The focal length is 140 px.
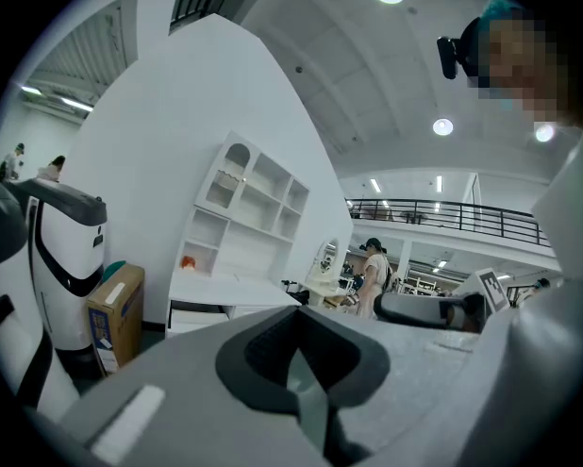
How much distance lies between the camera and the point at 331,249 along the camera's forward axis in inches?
86.72

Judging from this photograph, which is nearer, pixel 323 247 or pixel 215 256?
pixel 215 256

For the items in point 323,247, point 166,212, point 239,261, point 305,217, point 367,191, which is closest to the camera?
point 166,212

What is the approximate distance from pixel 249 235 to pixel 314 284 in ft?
3.63

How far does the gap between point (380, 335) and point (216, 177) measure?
3.745 ft

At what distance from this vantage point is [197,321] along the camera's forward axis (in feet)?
2.26

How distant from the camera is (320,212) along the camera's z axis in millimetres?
1956

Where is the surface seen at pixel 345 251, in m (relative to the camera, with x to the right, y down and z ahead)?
(0.997, 0.330, 2.517)

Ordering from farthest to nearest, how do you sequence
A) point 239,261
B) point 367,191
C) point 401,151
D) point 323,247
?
point 367,191, point 401,151, point 323,247, point 239,261

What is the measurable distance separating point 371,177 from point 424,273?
146.48 inches

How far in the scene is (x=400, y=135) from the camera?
3209 mm

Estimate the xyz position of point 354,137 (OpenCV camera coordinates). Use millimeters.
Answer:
(2035, -3162, 3945)

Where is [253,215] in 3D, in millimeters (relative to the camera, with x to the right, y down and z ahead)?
(-375, -177, 1374)

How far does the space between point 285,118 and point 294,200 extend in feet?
3.30

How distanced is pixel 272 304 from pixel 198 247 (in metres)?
0.77

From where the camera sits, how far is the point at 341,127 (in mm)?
3829

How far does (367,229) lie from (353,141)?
3.01m

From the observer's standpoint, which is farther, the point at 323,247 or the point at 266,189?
the point at 323,247

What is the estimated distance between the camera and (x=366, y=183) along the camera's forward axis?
16.275ft

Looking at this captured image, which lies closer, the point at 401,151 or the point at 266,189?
the point at 266,189

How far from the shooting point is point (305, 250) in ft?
6.08

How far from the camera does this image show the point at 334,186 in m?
2.09

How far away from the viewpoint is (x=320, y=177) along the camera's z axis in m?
1.88
